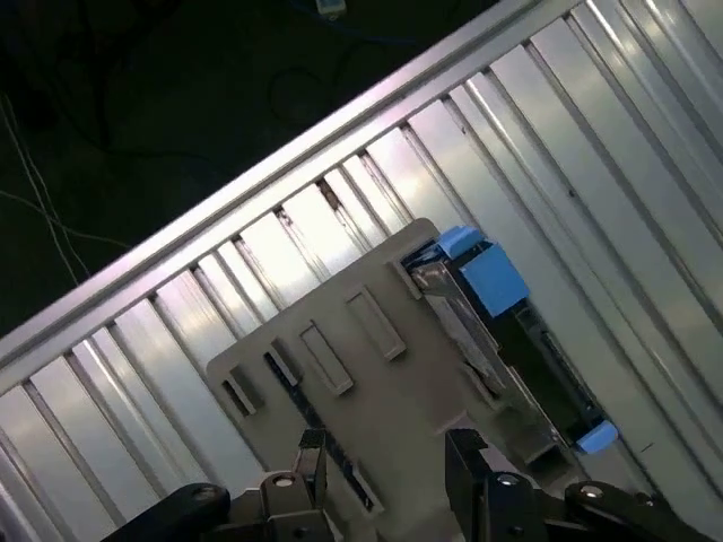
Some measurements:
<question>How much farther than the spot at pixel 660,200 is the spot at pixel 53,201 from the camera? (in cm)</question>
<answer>82.7</answer>
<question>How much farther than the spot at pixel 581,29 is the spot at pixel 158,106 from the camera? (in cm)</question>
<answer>81.8</answer>
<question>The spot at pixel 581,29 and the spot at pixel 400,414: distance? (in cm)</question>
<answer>33.9</answer>
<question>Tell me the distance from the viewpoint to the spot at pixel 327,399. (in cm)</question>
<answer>34.2</answer>
